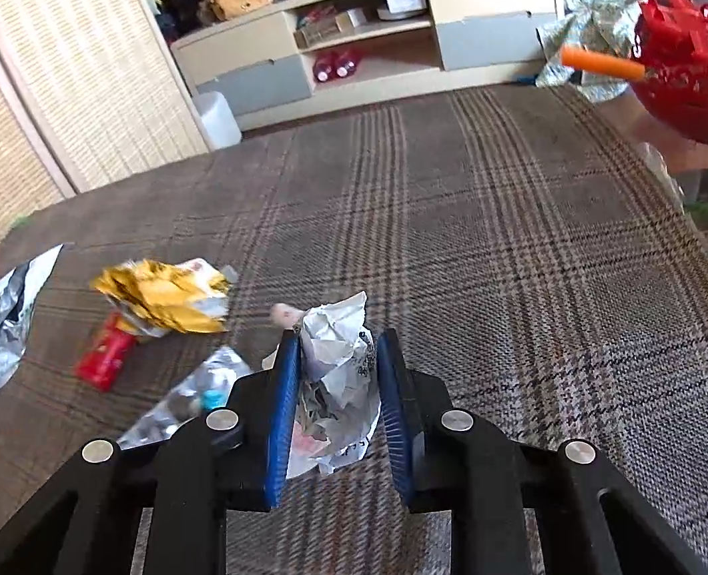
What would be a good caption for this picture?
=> A robot gripper tidies up crumpled litter on a plaid cloth surface.
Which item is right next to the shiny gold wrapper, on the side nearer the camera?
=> A small red object is next to the gold wrapper.
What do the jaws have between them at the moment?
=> They have a crumpled piece of white printed paper between them.
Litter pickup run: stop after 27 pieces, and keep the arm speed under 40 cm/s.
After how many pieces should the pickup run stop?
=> The run should stop after 27 pieces.
So which is further, pixel [580, 275] or pixel [399, 121]?
=> Pixel [399, 121].
